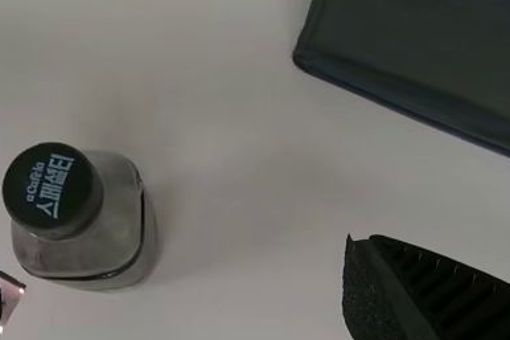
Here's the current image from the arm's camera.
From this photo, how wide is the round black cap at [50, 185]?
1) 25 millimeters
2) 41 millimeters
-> 2
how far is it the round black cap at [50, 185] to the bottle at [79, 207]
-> 16 millimeters
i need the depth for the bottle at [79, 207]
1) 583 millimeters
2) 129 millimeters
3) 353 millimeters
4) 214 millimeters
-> 4
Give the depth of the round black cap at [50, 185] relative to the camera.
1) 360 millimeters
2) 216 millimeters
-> 2
